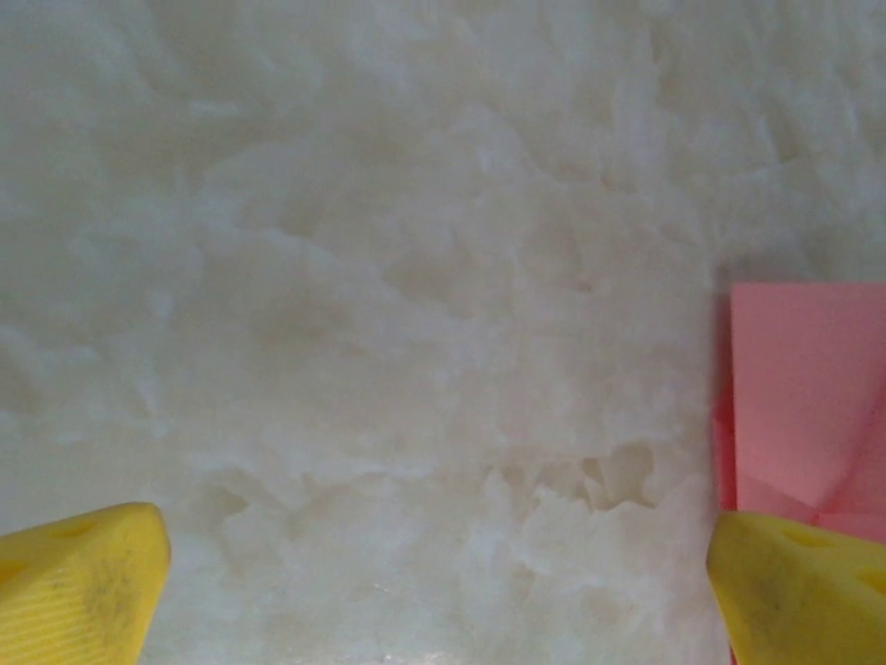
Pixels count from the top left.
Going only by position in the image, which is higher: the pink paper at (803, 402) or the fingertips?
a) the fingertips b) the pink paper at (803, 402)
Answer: b
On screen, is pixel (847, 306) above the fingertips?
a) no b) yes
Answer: b
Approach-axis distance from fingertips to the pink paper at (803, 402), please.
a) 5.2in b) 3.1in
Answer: a
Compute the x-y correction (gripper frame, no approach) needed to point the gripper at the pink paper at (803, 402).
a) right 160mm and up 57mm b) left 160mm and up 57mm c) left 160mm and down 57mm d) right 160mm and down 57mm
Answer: d
